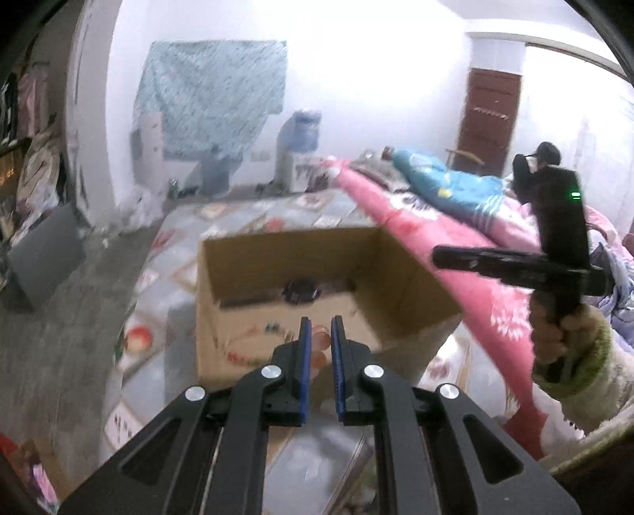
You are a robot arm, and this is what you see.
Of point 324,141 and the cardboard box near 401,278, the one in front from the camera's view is the cardboard box near 401,278.
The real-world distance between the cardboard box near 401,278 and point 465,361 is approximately 0.18 m.
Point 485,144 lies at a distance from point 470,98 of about 0.69 m.
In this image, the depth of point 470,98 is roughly 2.15 m.
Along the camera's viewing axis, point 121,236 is 1.31 m out.
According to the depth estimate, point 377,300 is 0.42 m from the camera.
